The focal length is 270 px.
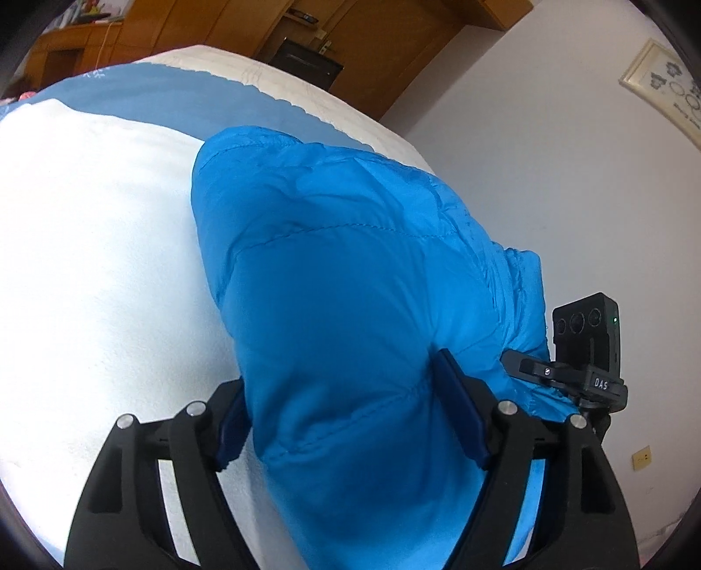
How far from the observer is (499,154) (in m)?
1.160

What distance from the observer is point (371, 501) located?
0.064 m

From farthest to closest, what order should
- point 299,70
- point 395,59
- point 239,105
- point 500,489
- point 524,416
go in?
point 395,59
point 299,70
point 239,105
point 524,416
point 500,489

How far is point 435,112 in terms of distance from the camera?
1.603m

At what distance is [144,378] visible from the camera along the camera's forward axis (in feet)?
0.271

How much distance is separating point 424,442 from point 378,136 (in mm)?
754

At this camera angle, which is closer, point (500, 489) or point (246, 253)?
point (500, 489)

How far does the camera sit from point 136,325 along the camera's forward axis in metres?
0.092

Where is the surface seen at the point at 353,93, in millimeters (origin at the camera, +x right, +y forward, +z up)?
(15, 1939, 1731)

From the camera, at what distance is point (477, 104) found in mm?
1296

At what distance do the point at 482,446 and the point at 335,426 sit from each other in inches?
1.73

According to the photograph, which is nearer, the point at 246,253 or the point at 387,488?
the point at 387,488

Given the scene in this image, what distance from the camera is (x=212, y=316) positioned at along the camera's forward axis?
12.1 centimetres

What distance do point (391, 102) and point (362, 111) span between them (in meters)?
0.287

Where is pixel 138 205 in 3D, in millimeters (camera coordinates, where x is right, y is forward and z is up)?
(-131, 121, 51)

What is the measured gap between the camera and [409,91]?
1.897 meters

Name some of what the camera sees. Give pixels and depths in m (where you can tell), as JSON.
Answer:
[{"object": "paler blue sheet", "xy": [184, 91], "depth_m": 0.228}, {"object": "bright blue puffer jacket", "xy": [350, 285]}, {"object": "white blanket", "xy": [109, 228]}, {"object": "plain white wall", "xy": [525, 175], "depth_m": 1.033}, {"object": "wide bed", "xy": [88, 262]}]

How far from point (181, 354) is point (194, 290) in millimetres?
36
